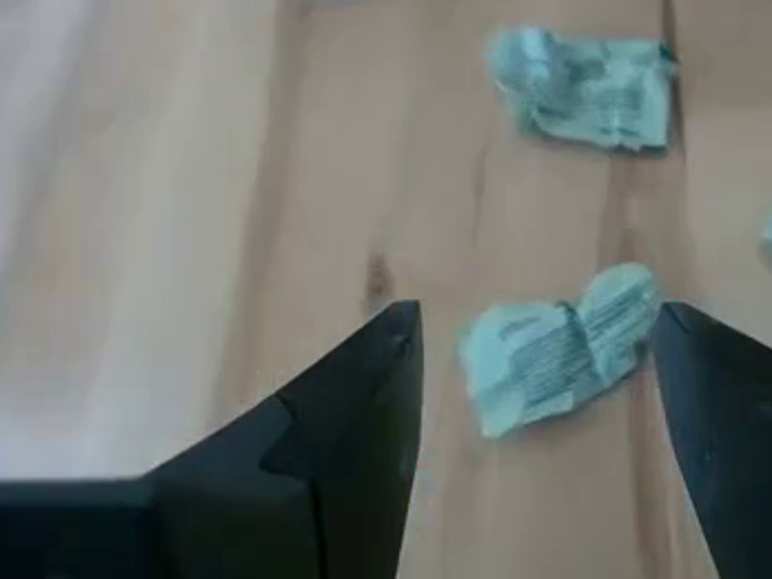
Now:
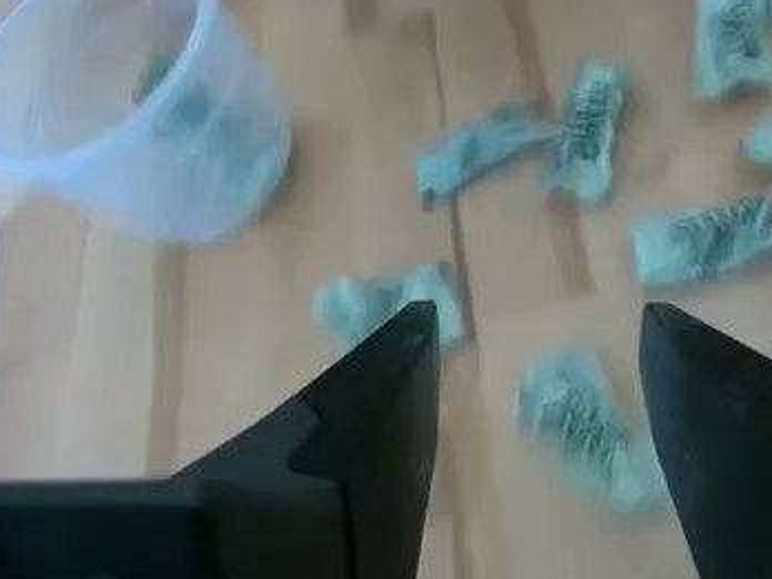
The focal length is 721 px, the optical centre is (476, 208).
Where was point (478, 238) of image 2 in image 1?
[696, 17]
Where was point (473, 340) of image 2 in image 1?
[680, 146]
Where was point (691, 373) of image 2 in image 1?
on the gripper
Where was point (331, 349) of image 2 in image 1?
[485, 135]
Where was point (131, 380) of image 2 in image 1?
[235, 150]
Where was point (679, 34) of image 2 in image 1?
out of view
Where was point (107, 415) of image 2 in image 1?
[204, 186]
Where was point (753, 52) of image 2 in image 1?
out of view
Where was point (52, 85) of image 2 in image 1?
out of view
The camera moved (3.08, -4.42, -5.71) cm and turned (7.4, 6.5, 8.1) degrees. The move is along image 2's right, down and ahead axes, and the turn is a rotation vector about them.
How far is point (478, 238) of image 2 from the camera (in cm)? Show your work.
Same point in image 1: (696, 17)
Lens distortion: small
Without the rotation = (696, 17) rotated by (-7.4, -6.5, -8.1) degrees = (584, 95)
Disparity in y = 95 - 238 = -143 px
Pixels from centre = 95 - 208 = -113 px
Depth = (focal length * move down - pixels from centre * move ahead) / disparity = (721 * (-4.42) - (-113) * (-5.71)) / (-143) = (-3186.82 - 645.23) / (-143) = -3832.05 / (-143) = 26.8 cm
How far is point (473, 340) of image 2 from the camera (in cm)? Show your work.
Same point in image 1: (680, 146)
Lens distortion: small
Without the rotation = (680, 146) rotated by (-7.4, -6.5, -8.1) degrees = (590, 218)
Disparity in y = 218 - 340 = -122 px
Pixels from centre = 218 - 208 = 10 px
Depth = (focal length * move down - pixels from centre * move ahead) / disparity = (721 * (-4.42) - 10 * (-5.71)) / (-122) = (-3186.82 - (-57.1)) / (-122) = -3129.72 / (-122) = 25.7 cm
